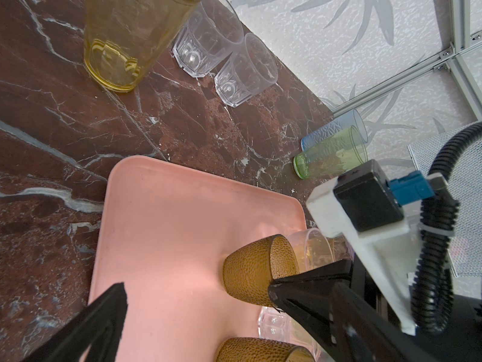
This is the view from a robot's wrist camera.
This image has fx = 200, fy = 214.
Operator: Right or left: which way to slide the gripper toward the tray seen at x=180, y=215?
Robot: Left.
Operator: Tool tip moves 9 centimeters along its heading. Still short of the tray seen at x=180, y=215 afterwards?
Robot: Yes.
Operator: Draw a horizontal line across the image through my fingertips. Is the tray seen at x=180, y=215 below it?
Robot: No.
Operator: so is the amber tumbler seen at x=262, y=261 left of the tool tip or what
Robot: No.
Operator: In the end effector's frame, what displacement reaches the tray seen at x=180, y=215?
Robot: 6.1 centimeters left, 6.6 centimeters down, 15.3 centimeters forward.
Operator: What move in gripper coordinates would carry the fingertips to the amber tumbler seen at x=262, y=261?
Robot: 3.8 centimeters right, 8.8 centimeters down, 10.1 centimeters forward.
